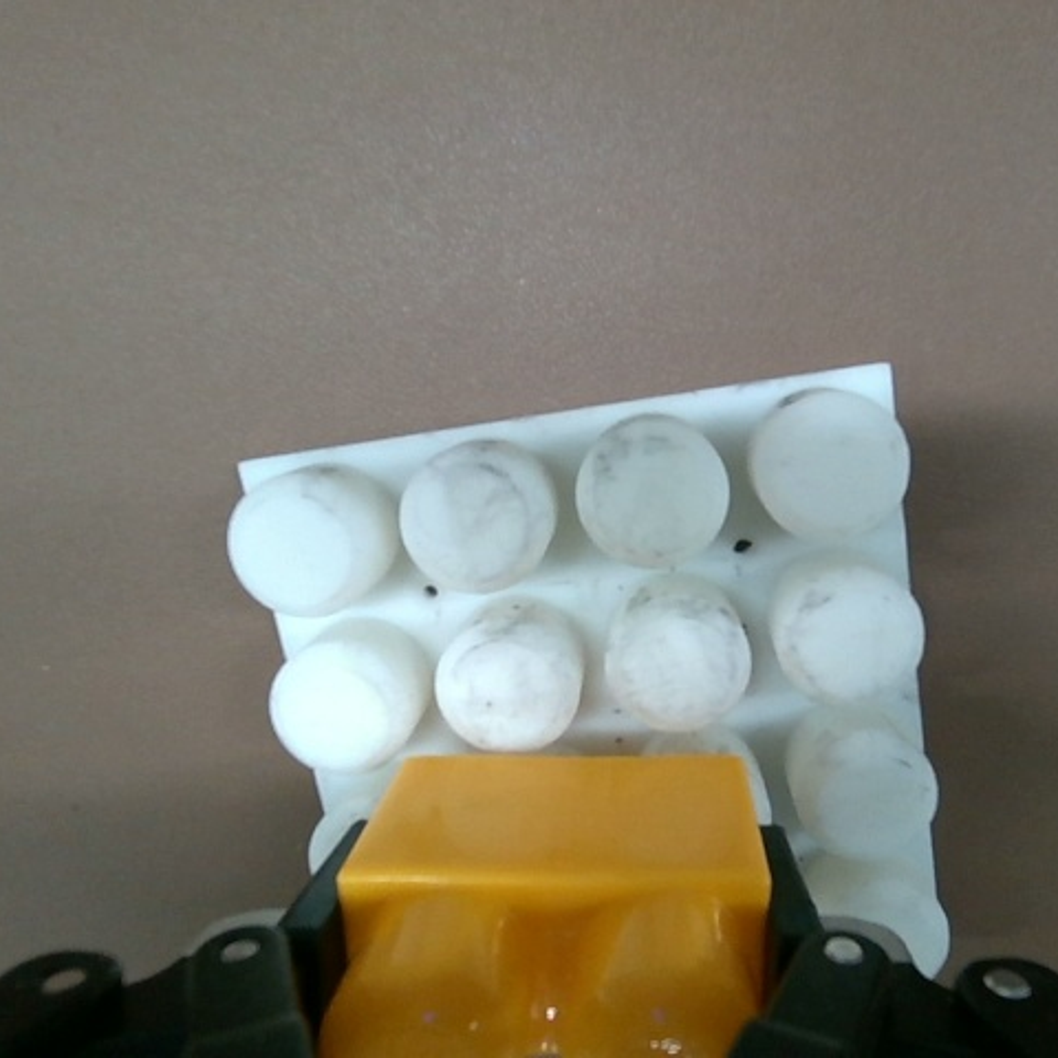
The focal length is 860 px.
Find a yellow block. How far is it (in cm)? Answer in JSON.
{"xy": [543, 904], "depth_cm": 12.0}
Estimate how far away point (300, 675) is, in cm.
16.2
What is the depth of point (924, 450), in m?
0.17
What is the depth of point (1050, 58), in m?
0.15
